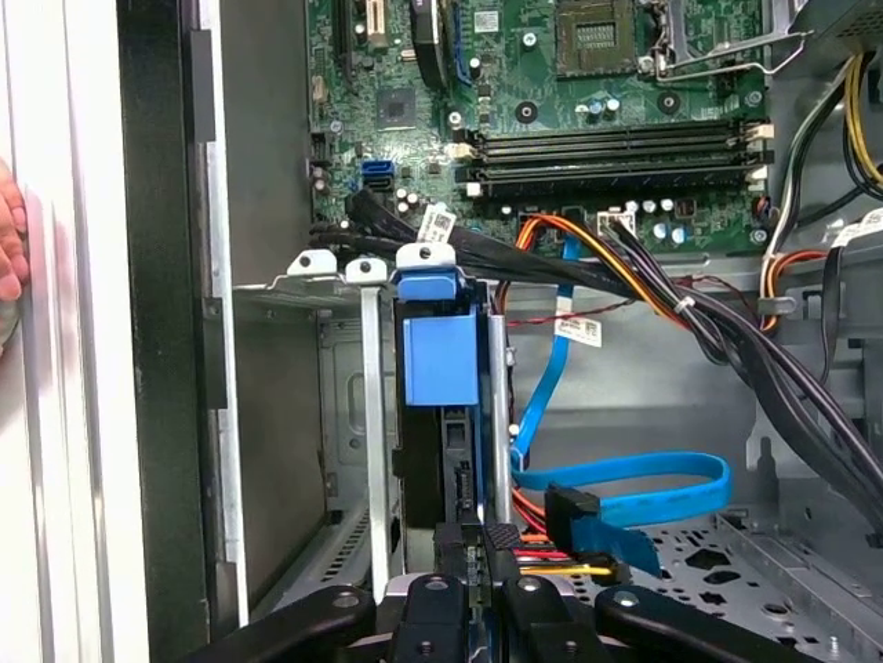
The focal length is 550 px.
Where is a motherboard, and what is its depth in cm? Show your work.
Position in the image: (504, 111)
Edges: (311, 127), (770, 127)
Span in the image = 770 − 311 = 459 px
Real span ≈ 23.9 cm
Depth = focal length × real span ÷ span in the image = 550 × 23.9 ÷ 459 = 28.6 cm
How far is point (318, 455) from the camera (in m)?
0.305
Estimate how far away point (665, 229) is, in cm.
28.6
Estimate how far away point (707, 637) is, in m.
0.096
